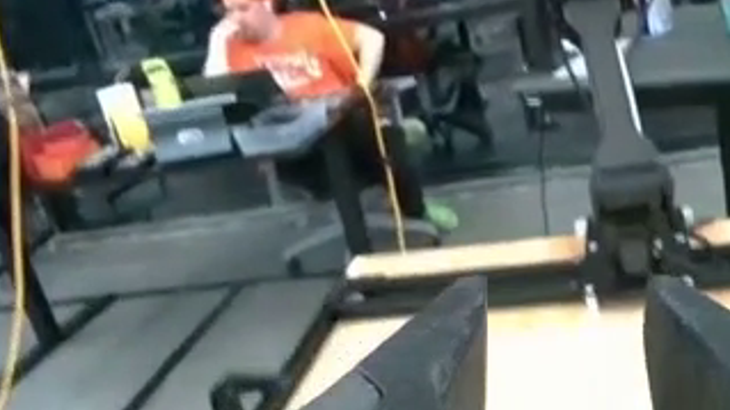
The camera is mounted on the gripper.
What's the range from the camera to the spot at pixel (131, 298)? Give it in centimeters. 370.2 cm
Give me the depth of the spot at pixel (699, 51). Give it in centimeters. 118.5 cm
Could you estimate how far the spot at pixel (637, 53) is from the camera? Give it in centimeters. 126.2 cm
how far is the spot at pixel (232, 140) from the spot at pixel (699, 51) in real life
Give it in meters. 1.561 m
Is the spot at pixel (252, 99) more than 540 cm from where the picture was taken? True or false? False
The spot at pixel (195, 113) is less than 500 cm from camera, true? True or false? True
